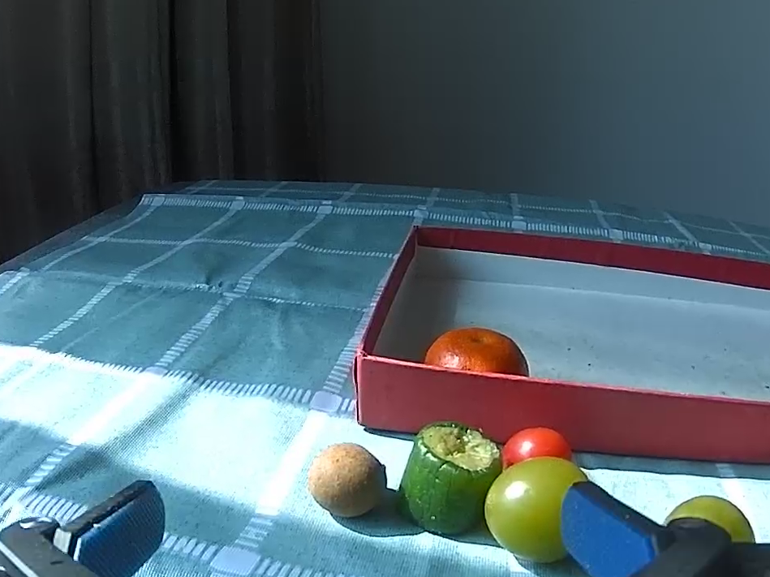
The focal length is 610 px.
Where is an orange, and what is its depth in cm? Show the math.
Position in the image: (478, 352)
Opposite edges: (429, 345), (523, 354)
Apparent size = √((523 − 429)² + (354 − 345)²) = 94 px
Physical size ≈ 4.0 cm
Distance = focal length × physical size / apparent size = 610 × 4.0 / 94 = 26.0 cm
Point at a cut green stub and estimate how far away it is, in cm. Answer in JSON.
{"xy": [451, 488], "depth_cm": 19.2}
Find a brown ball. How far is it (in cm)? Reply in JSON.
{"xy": [348, 480], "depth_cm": 19.6}
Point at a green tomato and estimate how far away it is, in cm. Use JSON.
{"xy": [531, 508], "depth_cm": 17.6}
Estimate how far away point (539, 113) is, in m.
1.159
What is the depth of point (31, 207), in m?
0.817
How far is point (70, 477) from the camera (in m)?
0.212
